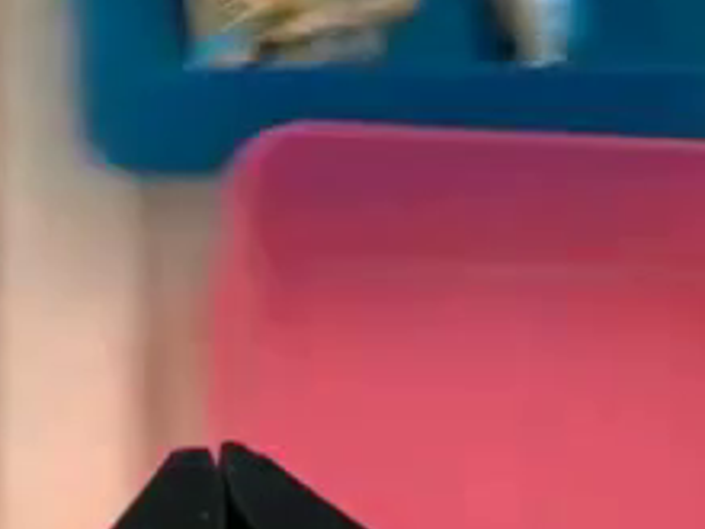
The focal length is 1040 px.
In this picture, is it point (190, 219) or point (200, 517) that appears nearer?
point (200, 517)

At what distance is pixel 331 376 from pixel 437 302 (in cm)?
4.7

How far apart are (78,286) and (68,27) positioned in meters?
0.10

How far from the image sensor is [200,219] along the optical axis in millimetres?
335

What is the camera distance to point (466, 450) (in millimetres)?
332

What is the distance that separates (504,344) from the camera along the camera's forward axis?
35.4 cm

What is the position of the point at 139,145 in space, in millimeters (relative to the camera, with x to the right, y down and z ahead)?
(-65, -36, 313)

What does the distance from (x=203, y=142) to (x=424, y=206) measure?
0.226 feet

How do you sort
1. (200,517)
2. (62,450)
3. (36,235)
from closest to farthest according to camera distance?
(200,517)
(62,450)
(36,235)

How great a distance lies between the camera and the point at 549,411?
349mm

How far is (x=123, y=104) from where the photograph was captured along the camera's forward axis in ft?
0.95

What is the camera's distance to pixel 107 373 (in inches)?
11.78

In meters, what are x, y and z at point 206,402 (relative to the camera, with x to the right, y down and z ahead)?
(-0.043, 0.041, 0.304)

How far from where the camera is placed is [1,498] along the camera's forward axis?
272 mm

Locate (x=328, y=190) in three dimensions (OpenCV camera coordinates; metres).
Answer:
(-0.008, -0.021, 0.307)

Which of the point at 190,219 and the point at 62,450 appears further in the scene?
the point at 190,219

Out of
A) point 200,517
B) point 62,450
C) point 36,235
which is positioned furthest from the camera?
point 36,235

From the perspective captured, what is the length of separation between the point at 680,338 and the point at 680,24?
0.13 m

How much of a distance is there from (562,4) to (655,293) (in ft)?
0.34

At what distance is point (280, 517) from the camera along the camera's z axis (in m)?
0.09

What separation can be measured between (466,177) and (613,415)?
97 millimetres

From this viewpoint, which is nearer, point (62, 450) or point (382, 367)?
point (62, 450)

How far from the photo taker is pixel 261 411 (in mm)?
310
